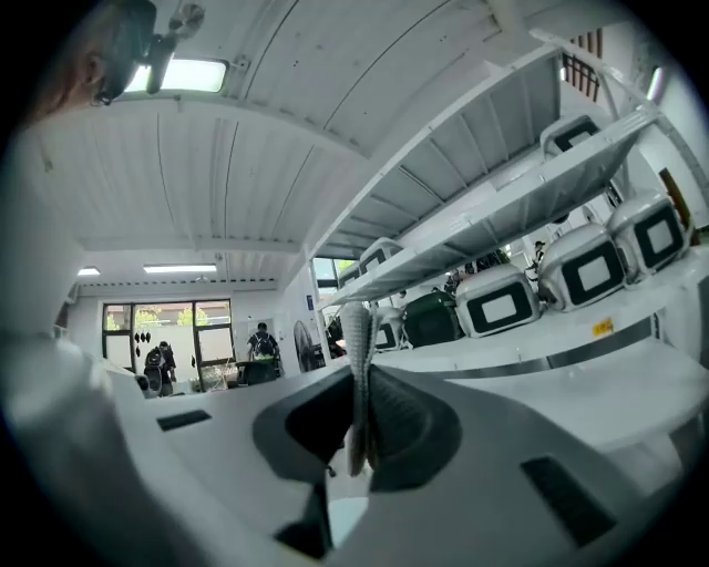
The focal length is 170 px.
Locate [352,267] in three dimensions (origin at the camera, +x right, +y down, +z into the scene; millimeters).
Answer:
(-58, -113, 1227)

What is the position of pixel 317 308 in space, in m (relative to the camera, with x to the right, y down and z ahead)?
(-0.326, 0.195, 1.221)

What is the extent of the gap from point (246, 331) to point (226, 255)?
5.587ft

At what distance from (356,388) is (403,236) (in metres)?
1.37

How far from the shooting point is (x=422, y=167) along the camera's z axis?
2.372 ft

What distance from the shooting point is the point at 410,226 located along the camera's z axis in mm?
1270

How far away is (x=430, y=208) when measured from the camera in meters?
1.11

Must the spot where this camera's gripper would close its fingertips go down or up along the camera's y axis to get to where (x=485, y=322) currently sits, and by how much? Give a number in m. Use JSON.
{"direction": "down", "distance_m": 0.106}

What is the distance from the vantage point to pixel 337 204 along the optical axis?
2.01 meters

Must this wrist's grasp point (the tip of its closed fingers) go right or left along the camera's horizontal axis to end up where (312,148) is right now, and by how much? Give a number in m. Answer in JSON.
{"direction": "left", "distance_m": 0.469}

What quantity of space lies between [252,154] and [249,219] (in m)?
1.03

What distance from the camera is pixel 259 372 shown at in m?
1.00

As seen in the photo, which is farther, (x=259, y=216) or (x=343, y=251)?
(x=259, y=216)

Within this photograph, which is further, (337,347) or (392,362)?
(337,347)

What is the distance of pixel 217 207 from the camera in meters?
1.58

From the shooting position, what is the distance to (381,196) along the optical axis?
89.0 cm

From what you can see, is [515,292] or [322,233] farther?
[322,233]

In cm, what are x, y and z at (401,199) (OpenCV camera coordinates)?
(25.4, -51.4, 95.5)

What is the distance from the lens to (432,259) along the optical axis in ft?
2.64

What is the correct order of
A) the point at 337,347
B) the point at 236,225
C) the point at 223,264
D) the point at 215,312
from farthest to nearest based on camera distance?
the point at 337,347
the point at 215,312
the point at 223,264
the point at 236,225

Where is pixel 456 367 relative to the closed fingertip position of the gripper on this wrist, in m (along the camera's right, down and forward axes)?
(0.329, 0.230, 0.370)

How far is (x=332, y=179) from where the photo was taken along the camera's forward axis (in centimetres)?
182.5

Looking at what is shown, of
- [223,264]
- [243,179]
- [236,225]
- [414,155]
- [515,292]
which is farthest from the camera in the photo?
[223,264]

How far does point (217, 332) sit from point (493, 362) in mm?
4796

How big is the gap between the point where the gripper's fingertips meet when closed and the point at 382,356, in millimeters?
845

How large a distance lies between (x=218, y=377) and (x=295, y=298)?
8.995 feet

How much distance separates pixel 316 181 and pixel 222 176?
3.458 ft
